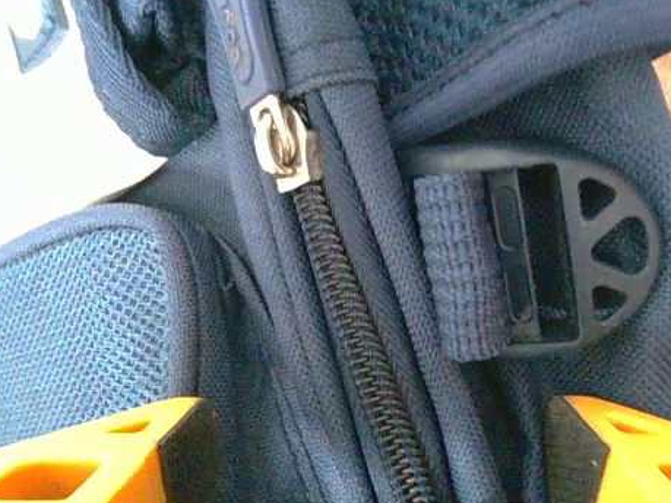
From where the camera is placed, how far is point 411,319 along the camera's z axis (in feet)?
0.270

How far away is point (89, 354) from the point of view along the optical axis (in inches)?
4.33

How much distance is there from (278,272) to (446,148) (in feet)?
0.100

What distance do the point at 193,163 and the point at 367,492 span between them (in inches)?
2.55

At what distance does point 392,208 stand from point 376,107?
0.048 ft

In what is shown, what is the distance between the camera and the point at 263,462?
0.324 ft

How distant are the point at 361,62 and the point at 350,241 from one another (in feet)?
0.083

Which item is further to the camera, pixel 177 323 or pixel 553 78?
pixel 177 323

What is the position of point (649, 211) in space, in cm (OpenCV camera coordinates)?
(4.2, -0.5, 7.5)

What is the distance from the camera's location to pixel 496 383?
9.0 cm

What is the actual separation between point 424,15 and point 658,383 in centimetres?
6.3

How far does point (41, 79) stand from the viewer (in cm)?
12.5

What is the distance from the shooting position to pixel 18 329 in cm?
12.3

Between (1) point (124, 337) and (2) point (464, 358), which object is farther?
(1) point (124, 337)

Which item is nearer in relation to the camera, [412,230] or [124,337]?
[412,230]

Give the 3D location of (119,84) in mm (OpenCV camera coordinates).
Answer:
(-38, -29, 101)

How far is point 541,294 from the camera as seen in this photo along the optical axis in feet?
0.262

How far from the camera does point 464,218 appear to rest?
0.077m

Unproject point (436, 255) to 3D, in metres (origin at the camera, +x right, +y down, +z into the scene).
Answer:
(0.014, 0.000, 0.080)

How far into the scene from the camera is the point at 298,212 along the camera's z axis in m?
0.083
